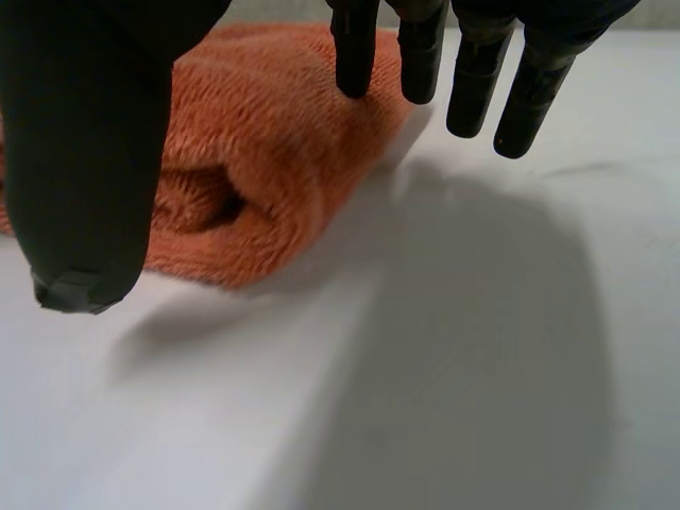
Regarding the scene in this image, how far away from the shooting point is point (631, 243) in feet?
0.454

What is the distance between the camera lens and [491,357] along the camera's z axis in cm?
10.1

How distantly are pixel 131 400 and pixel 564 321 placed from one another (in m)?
0.110

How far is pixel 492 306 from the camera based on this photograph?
0.381 ft

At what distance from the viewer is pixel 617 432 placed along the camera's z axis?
3.28 inches

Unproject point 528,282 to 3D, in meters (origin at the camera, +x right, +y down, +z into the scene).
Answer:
(0.057, 0.009, 0.124)

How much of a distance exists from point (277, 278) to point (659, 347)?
0.102 m

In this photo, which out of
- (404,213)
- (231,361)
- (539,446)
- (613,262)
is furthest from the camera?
(404,213)

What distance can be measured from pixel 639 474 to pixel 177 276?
12.2 centimetres

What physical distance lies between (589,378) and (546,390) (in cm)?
1.1

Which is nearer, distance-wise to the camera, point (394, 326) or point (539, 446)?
point (539, 446)

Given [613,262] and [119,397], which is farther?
[613,262]

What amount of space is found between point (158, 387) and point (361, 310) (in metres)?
0.055

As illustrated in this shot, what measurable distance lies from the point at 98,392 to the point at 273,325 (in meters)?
0.044

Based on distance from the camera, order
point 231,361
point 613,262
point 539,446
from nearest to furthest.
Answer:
point 539,446
point 231,361
point 613,262

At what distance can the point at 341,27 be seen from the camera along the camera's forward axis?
13.0cm

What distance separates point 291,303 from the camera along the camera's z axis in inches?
4.76

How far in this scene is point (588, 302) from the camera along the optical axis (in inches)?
4.55

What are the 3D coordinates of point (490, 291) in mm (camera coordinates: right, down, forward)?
(45, 12, 121)

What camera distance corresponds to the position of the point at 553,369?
9.7cm

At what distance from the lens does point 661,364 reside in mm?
97

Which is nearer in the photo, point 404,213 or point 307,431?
point 307,431

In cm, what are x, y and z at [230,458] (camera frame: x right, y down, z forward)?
(-2.1, 4.1, 8.3)
